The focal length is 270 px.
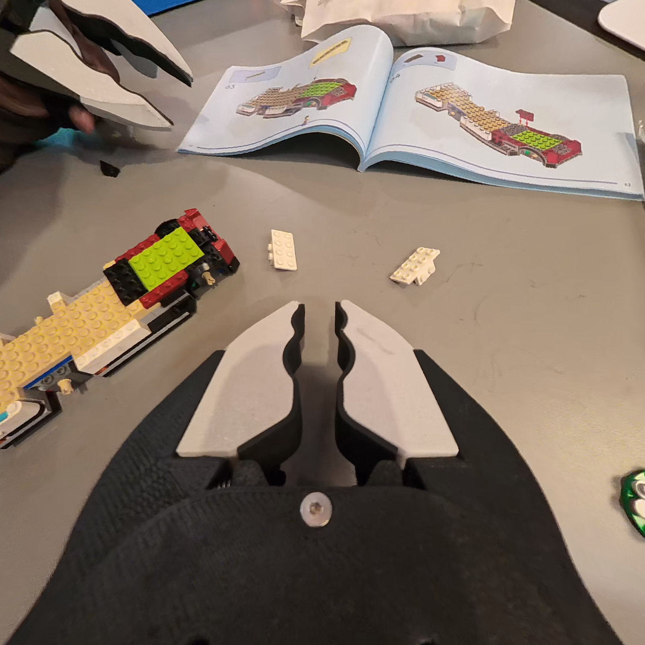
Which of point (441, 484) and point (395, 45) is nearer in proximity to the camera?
point (441, 484)

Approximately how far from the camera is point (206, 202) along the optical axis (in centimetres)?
22.3

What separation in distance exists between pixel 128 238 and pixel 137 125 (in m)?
0.087

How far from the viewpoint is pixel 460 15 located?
236 mm

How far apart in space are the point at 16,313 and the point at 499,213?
0.360 m

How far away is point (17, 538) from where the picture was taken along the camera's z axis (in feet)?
0.482

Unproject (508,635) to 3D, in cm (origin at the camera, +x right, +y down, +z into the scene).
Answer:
(2.6, 4.3, 3.7)

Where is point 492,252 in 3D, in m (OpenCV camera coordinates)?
(0.113, -0.047, 0.180)

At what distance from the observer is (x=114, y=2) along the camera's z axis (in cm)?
18.9

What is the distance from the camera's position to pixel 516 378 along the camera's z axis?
150mm

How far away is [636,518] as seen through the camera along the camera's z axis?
12.1cm

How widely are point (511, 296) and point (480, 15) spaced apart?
0.847 feet

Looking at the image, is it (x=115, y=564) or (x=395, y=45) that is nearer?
(x=115, y=564)

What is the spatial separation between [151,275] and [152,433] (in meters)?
0.137

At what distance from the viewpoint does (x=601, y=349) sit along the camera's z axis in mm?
150

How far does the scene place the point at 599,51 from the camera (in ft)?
0.776

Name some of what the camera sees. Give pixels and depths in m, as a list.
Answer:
- booklet [454,115]: 0.207 m
- white plate [283,249]: 0.191 m

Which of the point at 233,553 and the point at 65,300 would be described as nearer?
the point at 233,553
